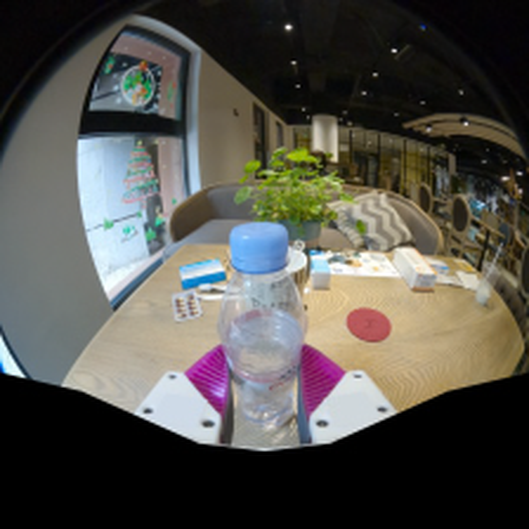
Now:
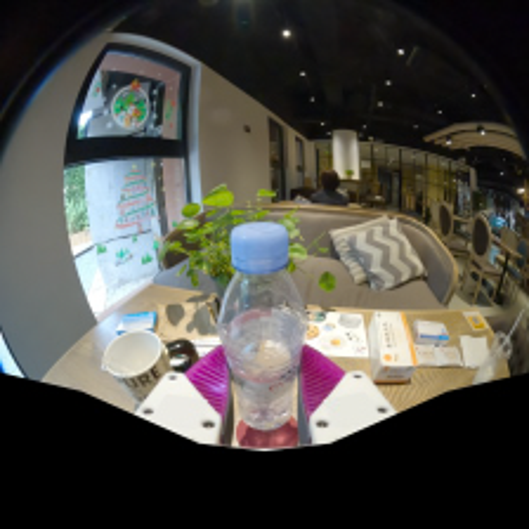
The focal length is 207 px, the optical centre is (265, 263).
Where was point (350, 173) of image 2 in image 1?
[330, 156]
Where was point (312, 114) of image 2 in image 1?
[293, 100]
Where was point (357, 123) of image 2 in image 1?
[338, 110]
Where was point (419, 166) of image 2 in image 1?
[397, 151]
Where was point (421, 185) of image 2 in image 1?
[398, 168]
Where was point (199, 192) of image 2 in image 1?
[197, 170]
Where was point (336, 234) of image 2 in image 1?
[334, 206]
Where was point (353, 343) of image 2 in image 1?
[387, 269]
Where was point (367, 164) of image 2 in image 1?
[345, 147]
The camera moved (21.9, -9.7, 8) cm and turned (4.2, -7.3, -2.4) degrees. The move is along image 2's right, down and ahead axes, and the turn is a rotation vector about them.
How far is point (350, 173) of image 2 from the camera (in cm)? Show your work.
In image 1: (330, 156)
Lens distortion: too large to triangulate
Estimated depth ≈ 421.7 cm
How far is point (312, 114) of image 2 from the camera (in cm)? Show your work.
In image 1: (293, 100)
Lens distortion: too large to triangulate
Estimated depth ≈ 381.8 cm
